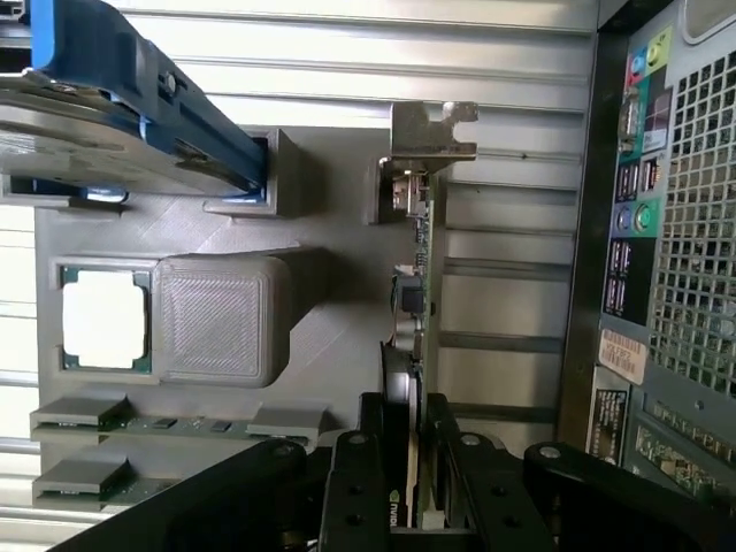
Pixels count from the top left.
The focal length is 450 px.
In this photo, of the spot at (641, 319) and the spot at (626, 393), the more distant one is the spot at (626, 393).
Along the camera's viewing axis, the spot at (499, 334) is 24.4 cm out.
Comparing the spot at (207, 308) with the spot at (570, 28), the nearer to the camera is the spot at (207, 308).
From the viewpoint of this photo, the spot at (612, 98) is 21.2 cm away.
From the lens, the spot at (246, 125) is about 23.4 cm away.
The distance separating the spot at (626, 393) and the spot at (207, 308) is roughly 21.4 cm.
